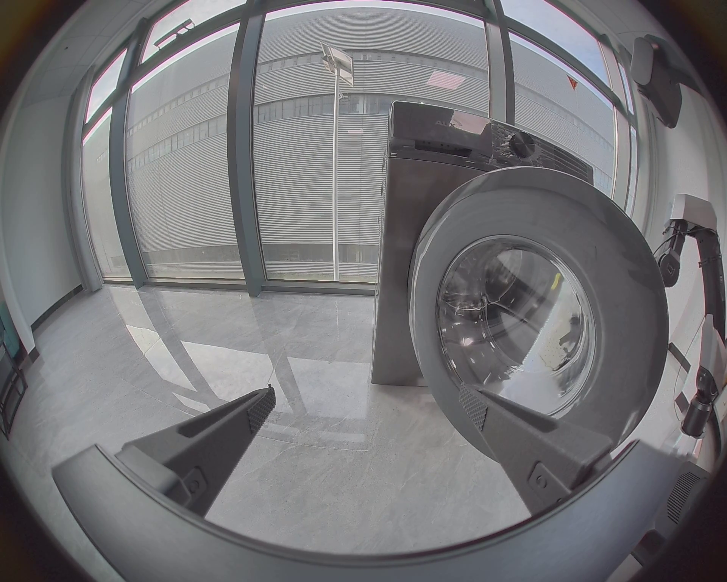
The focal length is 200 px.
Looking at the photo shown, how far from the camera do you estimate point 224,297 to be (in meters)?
1.23

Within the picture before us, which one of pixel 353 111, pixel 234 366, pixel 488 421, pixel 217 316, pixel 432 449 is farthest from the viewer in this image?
pixel 217 316

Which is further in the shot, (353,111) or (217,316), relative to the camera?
(217,316)

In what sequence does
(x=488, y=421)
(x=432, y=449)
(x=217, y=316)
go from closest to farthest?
(x=488, y=421), (x=432, y=449), (x=217, y=316)

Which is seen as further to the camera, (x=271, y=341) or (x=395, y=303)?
(x=271, y=341)

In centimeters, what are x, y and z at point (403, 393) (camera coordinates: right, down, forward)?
(14.9, 38.0, 67.3)

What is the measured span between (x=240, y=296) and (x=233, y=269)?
0.22 m

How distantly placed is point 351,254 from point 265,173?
74.1cm

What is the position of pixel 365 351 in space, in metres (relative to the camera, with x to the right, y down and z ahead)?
(0.011, 0.271, 0.866)

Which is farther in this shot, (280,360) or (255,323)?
(255,323)

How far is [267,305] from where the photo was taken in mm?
1165

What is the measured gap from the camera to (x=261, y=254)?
125.3 cm

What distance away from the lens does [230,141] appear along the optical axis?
2.602 feet

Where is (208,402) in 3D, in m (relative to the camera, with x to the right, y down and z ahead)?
(-0.580, 0.419, 0.557)

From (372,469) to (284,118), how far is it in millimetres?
1629

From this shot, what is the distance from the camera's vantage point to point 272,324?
3.293 feet

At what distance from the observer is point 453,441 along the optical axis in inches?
19.60

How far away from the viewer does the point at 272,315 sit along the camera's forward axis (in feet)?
3.52

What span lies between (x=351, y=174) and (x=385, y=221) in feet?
2.60

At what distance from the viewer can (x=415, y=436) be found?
20.65 inches

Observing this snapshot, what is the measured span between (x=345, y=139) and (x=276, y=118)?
44.6cm

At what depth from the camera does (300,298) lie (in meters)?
1.25

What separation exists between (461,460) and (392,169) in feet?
2.62
